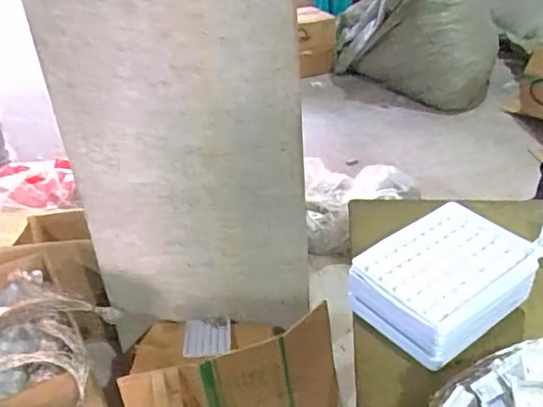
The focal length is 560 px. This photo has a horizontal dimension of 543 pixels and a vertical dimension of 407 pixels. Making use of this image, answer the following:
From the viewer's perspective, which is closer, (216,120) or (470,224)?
(470,224)

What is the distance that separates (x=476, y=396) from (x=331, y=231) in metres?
1.29

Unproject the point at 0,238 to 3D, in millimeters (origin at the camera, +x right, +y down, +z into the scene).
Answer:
(-712, 93, 1500)

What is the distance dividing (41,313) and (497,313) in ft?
2.82

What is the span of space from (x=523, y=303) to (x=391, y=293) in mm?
130

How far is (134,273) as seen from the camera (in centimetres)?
120.1

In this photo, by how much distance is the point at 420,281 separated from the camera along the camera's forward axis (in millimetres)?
441

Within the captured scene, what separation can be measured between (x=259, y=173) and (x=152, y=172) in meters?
0.20

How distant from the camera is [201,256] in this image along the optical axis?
1.18m

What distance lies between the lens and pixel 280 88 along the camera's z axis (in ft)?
3.13

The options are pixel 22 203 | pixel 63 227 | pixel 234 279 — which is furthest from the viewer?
pixel 22 203

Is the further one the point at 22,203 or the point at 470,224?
the point at 22,203

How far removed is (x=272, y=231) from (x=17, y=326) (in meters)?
0.50

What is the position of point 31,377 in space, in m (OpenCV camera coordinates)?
(-0.402, 0.292, 0.956)

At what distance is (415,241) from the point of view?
469 mm

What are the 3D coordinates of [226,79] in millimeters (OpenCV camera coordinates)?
(-75, -206, 931)

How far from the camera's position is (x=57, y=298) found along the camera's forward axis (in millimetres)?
1060

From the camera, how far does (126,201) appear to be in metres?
1.10

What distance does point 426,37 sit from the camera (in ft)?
8.35

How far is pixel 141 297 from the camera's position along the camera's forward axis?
122.6 cm

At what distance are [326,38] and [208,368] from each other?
2186mm

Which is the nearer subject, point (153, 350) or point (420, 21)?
point (153, 350)

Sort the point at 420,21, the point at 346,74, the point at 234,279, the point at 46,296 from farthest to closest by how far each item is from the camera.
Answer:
the point at 346,74
the point at 420,21
the point at 234,279
the point at 46,296
